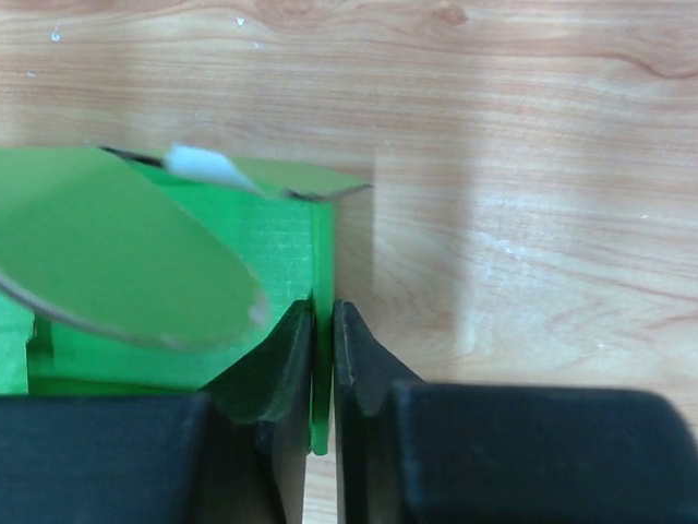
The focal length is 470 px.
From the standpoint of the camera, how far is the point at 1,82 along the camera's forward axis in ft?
0.53

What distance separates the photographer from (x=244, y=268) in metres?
0.15

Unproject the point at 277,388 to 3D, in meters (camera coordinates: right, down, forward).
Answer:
(-0.013, 0.022, 0.081)

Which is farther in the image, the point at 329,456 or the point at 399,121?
the point at 329,456

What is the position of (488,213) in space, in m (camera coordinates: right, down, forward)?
(0.041, -0.014, 0.141)

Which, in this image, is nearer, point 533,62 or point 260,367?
point 260,367

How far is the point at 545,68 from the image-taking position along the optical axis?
0.434 feet

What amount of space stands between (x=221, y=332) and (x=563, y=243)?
108 millimetres

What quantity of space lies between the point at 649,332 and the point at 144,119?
0.17 meters

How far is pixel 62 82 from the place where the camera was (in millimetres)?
157

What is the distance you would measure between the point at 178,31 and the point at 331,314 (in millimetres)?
104

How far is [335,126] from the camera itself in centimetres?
14.4

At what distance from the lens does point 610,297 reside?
0.14 meters

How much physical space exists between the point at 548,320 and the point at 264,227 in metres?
0.09

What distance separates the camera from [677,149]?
0.13m

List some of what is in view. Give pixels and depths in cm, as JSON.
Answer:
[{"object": "paper box", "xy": [284, 255], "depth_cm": 15.0}]

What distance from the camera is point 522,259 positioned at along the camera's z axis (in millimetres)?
141

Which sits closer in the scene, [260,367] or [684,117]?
[260,367]
